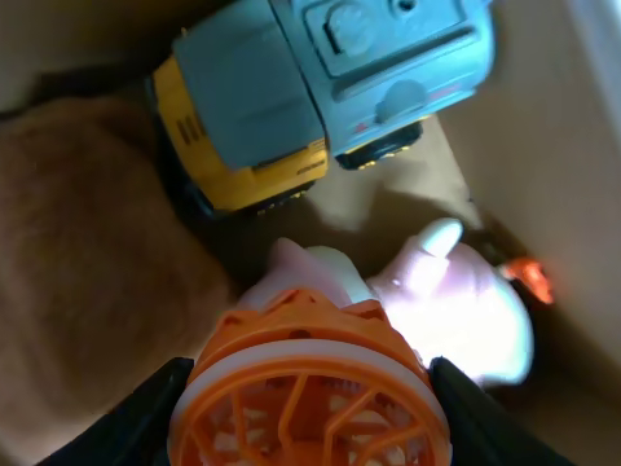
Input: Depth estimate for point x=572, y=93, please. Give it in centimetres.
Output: 9.2
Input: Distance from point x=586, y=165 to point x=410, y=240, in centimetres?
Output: 6.2
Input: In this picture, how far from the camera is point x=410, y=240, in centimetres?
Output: 14.9
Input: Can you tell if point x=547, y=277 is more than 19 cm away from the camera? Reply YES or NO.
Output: NO.
